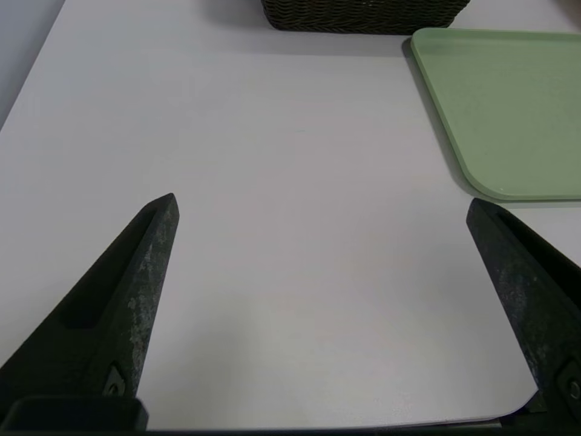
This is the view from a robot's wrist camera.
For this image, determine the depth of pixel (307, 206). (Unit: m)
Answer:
About 0.330 metres.
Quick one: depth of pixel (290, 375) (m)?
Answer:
About 0.251 metres.
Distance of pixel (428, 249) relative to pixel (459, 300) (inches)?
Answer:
About 1.8 inches.
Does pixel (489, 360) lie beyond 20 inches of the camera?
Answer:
No.
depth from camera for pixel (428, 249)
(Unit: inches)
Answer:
About 12.3 inches.
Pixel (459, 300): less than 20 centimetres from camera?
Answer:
No.
